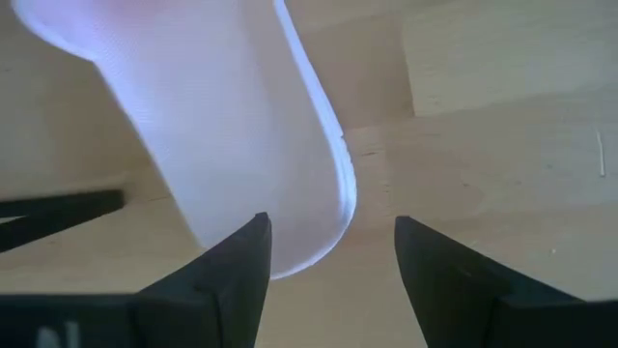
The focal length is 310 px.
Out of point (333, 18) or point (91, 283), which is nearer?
point (333, 18)

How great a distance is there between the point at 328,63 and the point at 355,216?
0.073 metres

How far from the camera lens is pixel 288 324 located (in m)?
0.163

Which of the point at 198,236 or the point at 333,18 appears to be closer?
the point at 333,18

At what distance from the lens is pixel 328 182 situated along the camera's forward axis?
0.150 m

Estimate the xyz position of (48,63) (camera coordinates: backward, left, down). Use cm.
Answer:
(-18.4, 15.4, -6.4)

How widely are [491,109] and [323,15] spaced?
0.086 metres

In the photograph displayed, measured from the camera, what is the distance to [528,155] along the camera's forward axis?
131 mm

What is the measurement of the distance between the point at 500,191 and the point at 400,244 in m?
0.064

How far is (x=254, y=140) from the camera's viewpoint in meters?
0.156

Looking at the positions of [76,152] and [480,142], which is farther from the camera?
[76,152]

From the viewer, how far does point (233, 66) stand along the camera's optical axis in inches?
6.05

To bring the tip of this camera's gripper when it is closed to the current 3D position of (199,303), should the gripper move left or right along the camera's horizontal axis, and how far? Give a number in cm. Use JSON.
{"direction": "left", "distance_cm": 2.6}

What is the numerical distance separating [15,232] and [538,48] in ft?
0.726

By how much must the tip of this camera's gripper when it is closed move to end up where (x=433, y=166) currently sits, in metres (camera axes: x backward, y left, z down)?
(-0.031, -0.045, -0.021)

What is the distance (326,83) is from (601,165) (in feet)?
0.388

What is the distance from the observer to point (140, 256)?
0.593 feet

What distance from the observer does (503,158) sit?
0.134 metres

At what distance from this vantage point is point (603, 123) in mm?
124

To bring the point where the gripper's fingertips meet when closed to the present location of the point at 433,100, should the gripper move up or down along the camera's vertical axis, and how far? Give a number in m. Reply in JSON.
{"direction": "up", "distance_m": 0.050}

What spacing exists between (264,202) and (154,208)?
6.7 centimetres

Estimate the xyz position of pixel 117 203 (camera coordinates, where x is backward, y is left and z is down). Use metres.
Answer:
(-0.175, 0.107, 0.018)

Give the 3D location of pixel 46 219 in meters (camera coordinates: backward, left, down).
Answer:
(-0.134, 0.113, 0.021)

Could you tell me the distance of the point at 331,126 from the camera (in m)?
0.149

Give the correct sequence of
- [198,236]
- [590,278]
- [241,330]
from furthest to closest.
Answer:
[198,236]
[590,278]
[241,330]

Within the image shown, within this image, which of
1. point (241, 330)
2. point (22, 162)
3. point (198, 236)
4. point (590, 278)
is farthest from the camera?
point (22, 162)

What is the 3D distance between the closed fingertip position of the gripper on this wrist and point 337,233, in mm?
44
